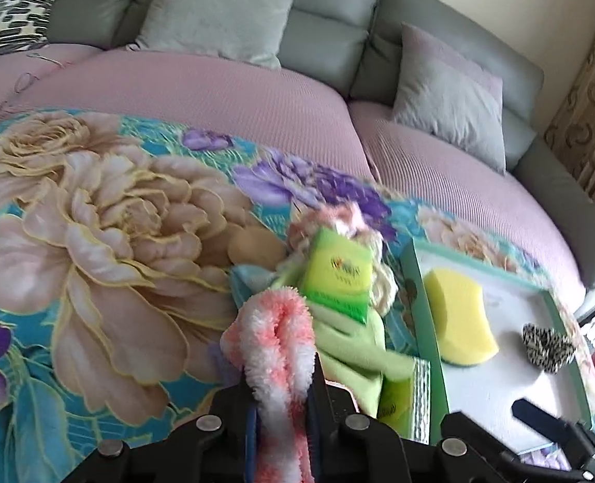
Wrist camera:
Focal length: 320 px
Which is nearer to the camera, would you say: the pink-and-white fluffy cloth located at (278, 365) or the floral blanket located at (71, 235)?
the pink-and-white fluffy cloth
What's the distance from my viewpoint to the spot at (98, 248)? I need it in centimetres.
22.5 cm
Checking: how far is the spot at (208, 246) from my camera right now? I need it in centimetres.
26.8 cm
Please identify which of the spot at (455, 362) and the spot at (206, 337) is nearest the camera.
the spot at (206, 337)
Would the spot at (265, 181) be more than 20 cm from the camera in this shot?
yes
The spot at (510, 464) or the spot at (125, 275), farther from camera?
the spot at (125, 275)
